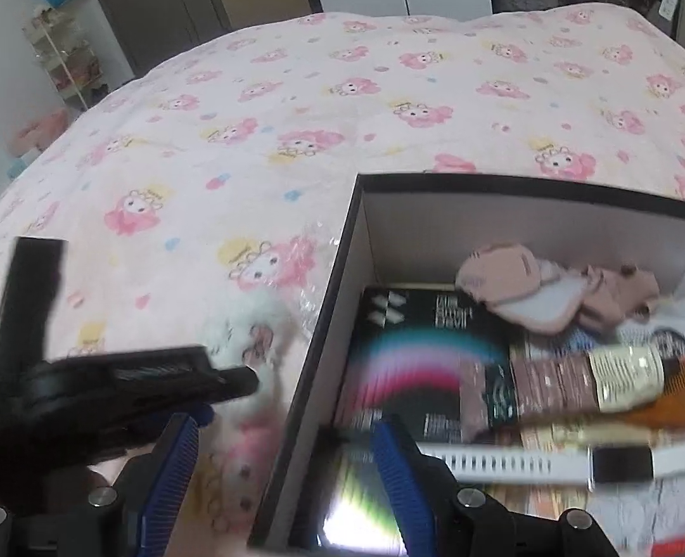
Question: Need depth of the pink bed seen at (353,93) from the camera.
Answer: 58.1 centimeters

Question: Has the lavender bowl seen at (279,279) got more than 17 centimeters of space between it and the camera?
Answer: I can't spot any lavender bowl.

Question: Estimate the distance between the camera and the black box seen at (531,191).
Answer: 25.0 centimeters

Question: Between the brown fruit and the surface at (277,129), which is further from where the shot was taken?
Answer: There isn't a brown fruit in this view.

Question: Is a fluffy white toy visible?
Answer: yes

